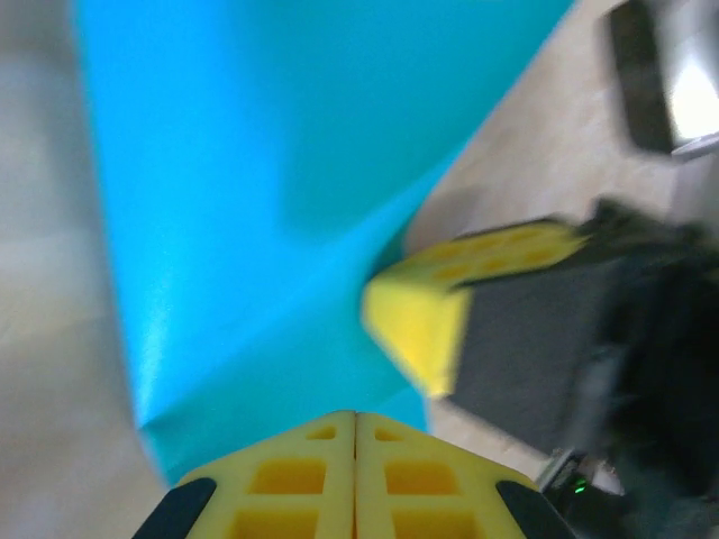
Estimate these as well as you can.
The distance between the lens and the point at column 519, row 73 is 185 millimetres.
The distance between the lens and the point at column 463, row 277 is 119 millimetres.
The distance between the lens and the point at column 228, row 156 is 100 millimetres.
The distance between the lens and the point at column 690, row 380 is 103 millimetres.
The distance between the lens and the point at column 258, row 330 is 117 millimetres.
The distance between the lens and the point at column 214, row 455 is 115 millimetres.
